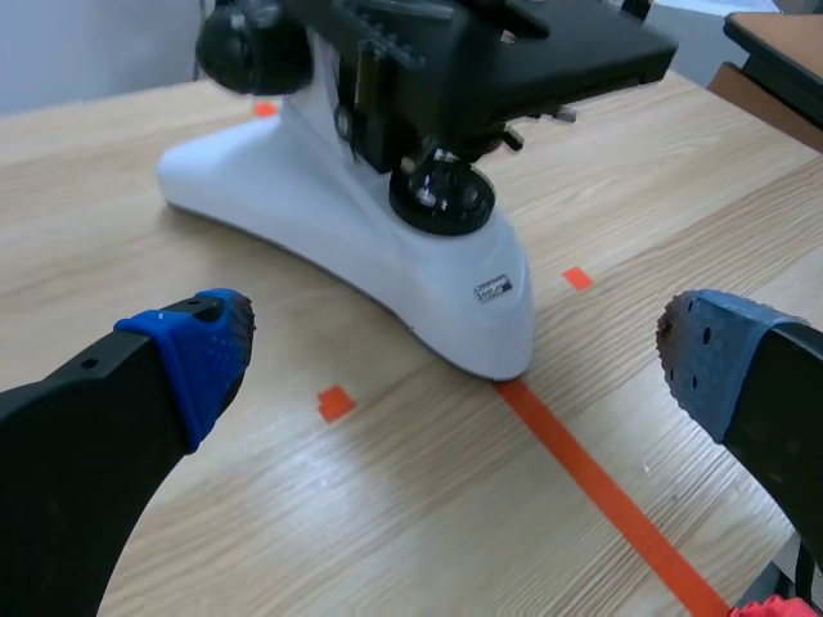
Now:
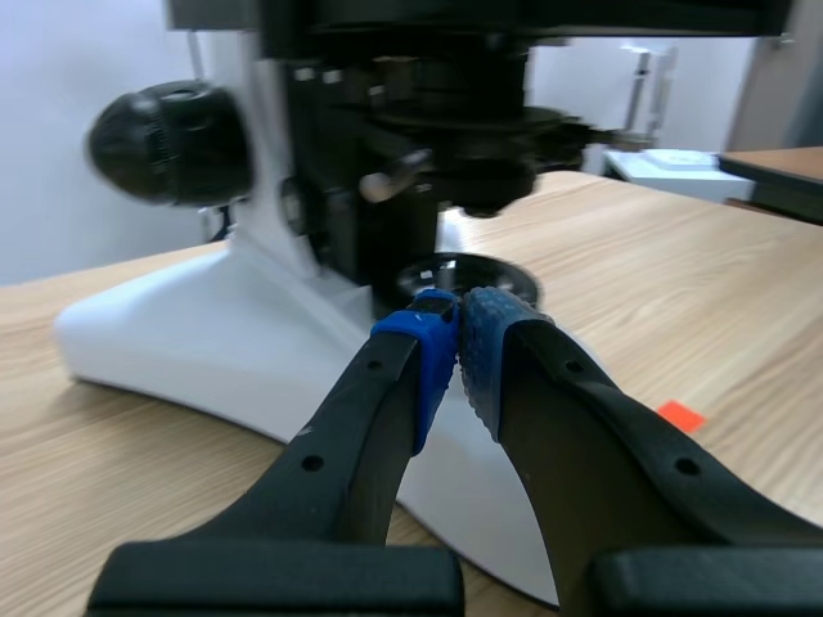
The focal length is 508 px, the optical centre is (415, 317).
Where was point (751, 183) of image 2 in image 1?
[745, 53]
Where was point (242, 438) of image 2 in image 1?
[292, 261]
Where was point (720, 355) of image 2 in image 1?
[625, 237]
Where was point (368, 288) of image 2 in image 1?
[387, 176]
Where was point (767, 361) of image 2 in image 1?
[654, 246]
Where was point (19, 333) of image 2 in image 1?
[105, 155]
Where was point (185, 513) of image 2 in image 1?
[264, 305]
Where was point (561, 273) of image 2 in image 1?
[533, 146]
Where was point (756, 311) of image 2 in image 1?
[669, 203]
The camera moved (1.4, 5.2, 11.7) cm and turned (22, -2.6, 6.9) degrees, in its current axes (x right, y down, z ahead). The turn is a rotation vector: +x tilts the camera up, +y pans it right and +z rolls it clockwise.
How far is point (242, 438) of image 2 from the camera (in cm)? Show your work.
In image 1: (292, 261)
Lens distortion: small
With the camera's turn undone = (292, 261) rotated by (-22, 2.6, -6.9) degrees = (318, 474)
Parallax in x = 318 - 242 = 76 px
Pixels from centre = 318 - 415 = -97 px
Depth = (focal length × move right - pixels from centre × move ahead) / parallax = (508 × 1.4 - (-97) × 11.7) / 76 = (711.2 - (-1134.9)) / 76 = 1846.1 / 76 = 24.3 cm
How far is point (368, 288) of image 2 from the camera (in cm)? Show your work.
In image 1: (387, 176)
Lens distortion: small
With the camera's turn undone = (387, 176) rotated by (-22, 2.6, -6.9) degrees = (406, 377)
Parallax in y = 377 - 288 = 89 px
Pixels from centre = 377 - 317 = 60 px
Depth = (focal length × move down - pixels from centre × move ahead) / parallax = (508 × 5.2 - 60 × 11.7) / 89 = (2641.6 - 702) / 89 = 1939.6 / 89 = 21.8 cm
